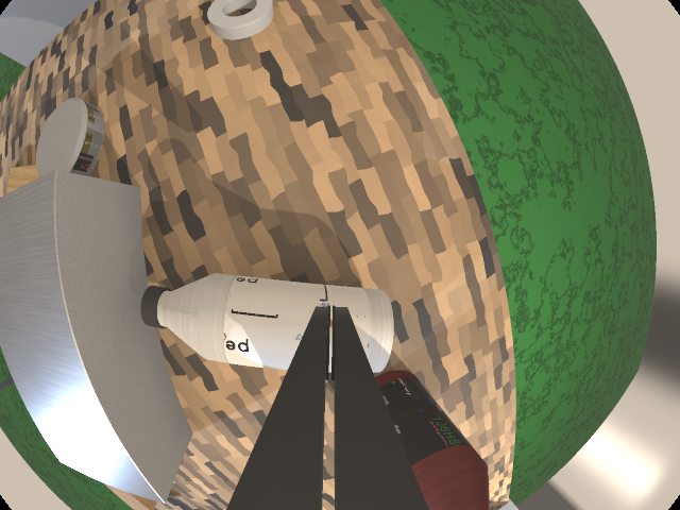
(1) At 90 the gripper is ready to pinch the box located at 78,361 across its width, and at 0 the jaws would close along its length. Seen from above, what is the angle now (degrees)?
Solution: 86
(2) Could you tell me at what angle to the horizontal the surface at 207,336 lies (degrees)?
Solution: 1
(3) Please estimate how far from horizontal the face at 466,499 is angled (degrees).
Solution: 61
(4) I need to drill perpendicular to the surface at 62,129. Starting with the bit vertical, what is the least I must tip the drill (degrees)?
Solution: 0
